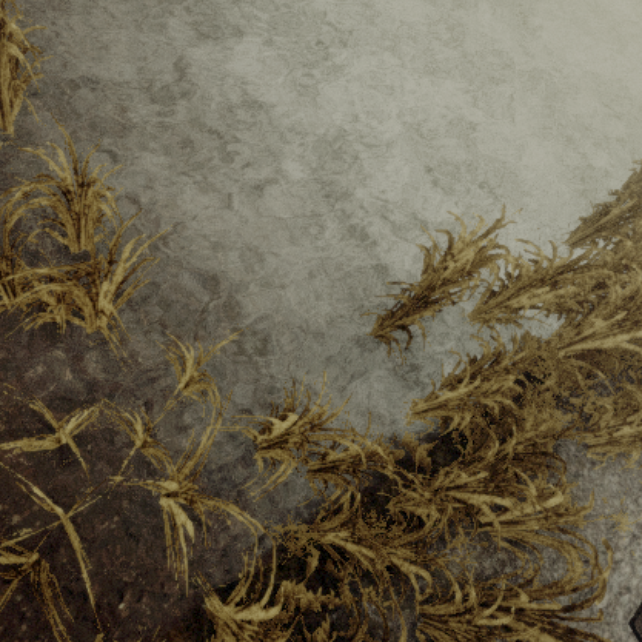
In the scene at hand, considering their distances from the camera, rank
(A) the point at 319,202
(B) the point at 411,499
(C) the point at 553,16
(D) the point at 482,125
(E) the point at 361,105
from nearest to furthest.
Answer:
(B) the point at 411,499
(A) the point at 319,202
(E) the point at 361,105
(D) the point at 482,125
(C) the point at 553,16

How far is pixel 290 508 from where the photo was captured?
4837 mm

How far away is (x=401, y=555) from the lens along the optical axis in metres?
3.91

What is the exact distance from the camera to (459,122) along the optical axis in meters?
7.55

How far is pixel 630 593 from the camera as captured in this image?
506 centimetres

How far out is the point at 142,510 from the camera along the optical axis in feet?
14.3

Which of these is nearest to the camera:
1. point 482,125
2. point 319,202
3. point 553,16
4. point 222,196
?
point 222,196

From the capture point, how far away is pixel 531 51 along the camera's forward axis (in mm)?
9074

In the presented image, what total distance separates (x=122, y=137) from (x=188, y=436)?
10.6 ft

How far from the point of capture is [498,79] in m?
8.33

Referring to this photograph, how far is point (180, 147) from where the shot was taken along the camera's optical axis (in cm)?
549

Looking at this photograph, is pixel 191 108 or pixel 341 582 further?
pixel 191 108

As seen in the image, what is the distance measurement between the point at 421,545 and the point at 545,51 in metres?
9.64

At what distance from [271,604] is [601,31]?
42.2 feet

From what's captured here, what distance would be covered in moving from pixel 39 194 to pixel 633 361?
709cm

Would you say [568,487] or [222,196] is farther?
[222,196]

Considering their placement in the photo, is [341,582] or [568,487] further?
[568,487]

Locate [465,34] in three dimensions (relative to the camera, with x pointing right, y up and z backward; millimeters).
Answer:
(2632, 5235, -8382)

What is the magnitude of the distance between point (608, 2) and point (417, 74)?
25.2 feet

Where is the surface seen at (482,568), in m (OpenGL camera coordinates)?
(1.48, -2.22, -4.73)

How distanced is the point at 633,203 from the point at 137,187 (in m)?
6.51

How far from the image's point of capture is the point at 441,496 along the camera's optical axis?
4.91 metres

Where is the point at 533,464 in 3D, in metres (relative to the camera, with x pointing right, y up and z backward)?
(1.92, -1.26, -4.58)
